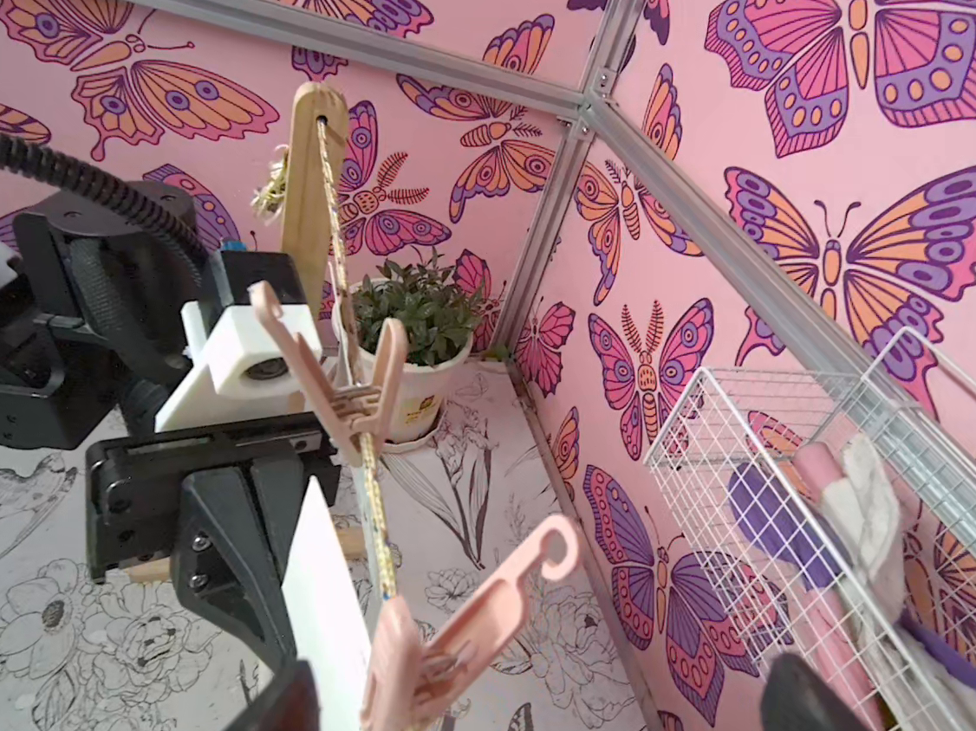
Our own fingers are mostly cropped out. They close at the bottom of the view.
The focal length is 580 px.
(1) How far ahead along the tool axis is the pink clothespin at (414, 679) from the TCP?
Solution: 3.0 cm
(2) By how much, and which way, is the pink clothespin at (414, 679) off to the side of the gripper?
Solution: Left by 3.1 cm
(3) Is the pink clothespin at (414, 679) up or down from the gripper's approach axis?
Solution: Down
